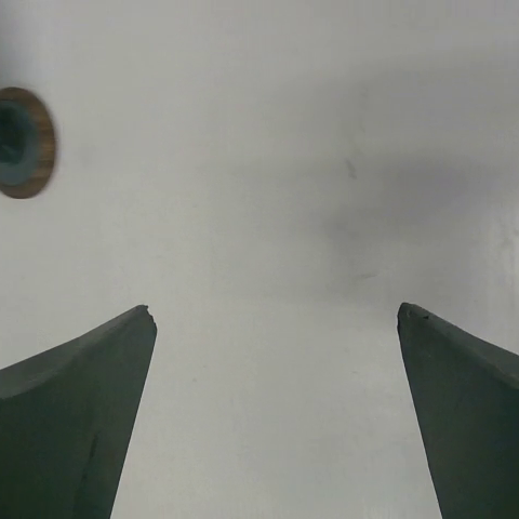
TCP lateral offset to the brown disc (mm; count left as positive):
203
the brown disc forward offset from the gripper tips along the approach axis (mm):
240
